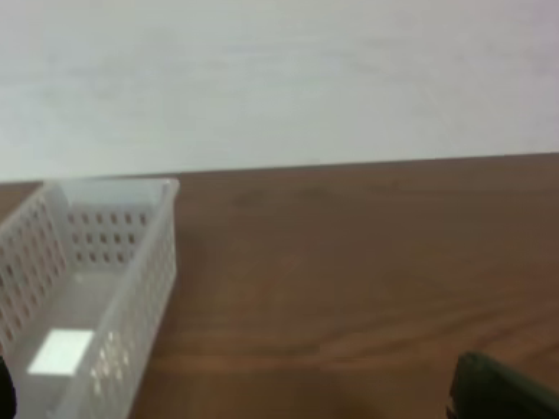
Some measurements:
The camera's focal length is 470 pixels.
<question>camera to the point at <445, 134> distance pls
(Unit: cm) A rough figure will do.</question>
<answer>Approximately 64 cm.</answer>
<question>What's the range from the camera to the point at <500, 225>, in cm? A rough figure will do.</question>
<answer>It's 50 cm away.</answer>
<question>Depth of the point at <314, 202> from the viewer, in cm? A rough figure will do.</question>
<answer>Its depth is about 55 cm.</answer>
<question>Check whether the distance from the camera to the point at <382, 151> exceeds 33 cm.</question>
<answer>Yes</answer>
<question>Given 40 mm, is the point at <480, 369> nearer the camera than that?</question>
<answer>No</answer>
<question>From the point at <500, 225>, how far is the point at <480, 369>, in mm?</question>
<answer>Estimated: 452 mm.</answer>
